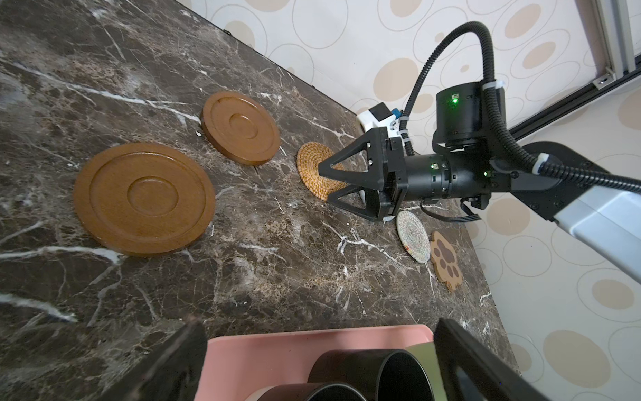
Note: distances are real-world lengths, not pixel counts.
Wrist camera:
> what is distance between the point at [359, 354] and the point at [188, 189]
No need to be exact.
0.23 m
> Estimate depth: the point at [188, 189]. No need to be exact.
0.25 m
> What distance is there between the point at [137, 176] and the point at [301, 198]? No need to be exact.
0.19 m
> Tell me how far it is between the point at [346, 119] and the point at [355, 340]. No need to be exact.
0.41 m
